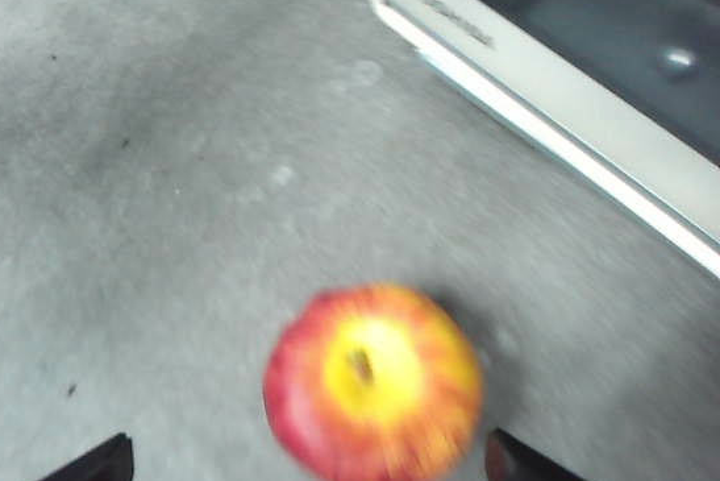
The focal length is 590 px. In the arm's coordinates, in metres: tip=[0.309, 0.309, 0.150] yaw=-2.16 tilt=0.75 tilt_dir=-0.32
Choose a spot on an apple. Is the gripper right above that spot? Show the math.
Apple: at (373, 382)
Going straight down, the gripper lands at: (357, 472)
Offset right in the image ~ 0.006 m
Offset up in the image ~ 0.027 m
Image right, in the arm's axes = (cos(yaw), sin(yaw)) = (cos(-2.16), sin(-2.16)) = (-0.556, -0.831)
Image up, in the arm's axes = (-sin(yaw), cos(yaw)) = (0.831, -0.556)
Move = offset right * image right + offset up * image up = 0.006 * (-0.556, -0.831) + 0.027 * (0.831, -0.556) = (0.019, -0.020) m
Target = tip + move = (0.309, 0.309) + (0.019, -0.020) = (0.328, 0.289) m
Distance to move = sqrt(0.019**2 + (-0.020)**2) = 0.028 m
Lined up (within 0.02 m)? 0.028 >= 0.02, so no
